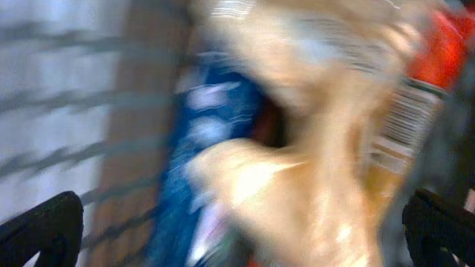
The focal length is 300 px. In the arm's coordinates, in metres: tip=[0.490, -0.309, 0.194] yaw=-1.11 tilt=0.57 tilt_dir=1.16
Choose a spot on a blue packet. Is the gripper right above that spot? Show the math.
Blue packet: pixel (210, 121)
Going straight down, the gripper lands at: (311, 156)
Error right in the picture ≈ -0.071 m
Error up in the picture ≈ 0.017 m
Picture right, in the arm's axes = (cos(yaw), sin(yaw)) = (cos(-1.11), sin(-1.11)) = (0.445, -0.896)
Picture up, in the arm's axes = (-sin(yaw), cos(yaw)) = (0.896, 0.445)
Move = error right × picture right + error up × picture up = -0.071 × (0.445, -0.896) + 0.017 × (0.896, 0.445) = (-0.016, 0.071) m
Goal = tip + move = (0.490, -0.309) + (-0.016, 0.071) = (0.474, -0.238) m
Length of the move = √((-0.016)² + 0.071²) = 0.073 m
Lined up (within 0.02 m)? 0.073 ≥ 0.02, so no
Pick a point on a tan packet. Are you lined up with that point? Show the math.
Tan packet: pixel (330, 121)
Going straight down, the gripper lands at: (311, 156)
Error right in the picture ≈ 0.011 m
Error up in the picture ≈ 0.021 m
Picture right, in the arm's axes = (cos(yaw), sin(yaw)) = (cos(-1.11), sin(-1.11)) = (0.445, -0.896)
Picture up, in the arm's axes = (-sin(yaw), cos(yaw)) = (0.896, 0.445)
Move = error right × picture right + error up × picture up = 0.011 × (0.445, -0.896) + 0.021 × (0.896, 0.445) = (0.024, -0.001) m
Goal = tip + move = (0.490, -0.309) + (0.024, -0.001) = (0.514, -0.310) m
Length of the move = √(0.024² + (-0.001)²) = 0.024 m
Lined up (within 0.02 m)? 0.024 ≥ 0.02, so no
